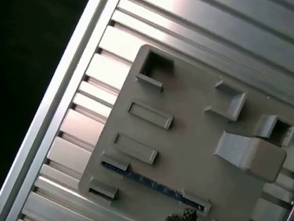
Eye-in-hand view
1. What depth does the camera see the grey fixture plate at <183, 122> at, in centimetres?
35.3 cm
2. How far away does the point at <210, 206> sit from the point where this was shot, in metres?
0.327 m
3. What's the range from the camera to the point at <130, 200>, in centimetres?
35.4 cm
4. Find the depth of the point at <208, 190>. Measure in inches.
13.8 in
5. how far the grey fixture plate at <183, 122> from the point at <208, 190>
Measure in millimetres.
92 mm
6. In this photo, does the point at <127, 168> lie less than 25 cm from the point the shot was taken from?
no
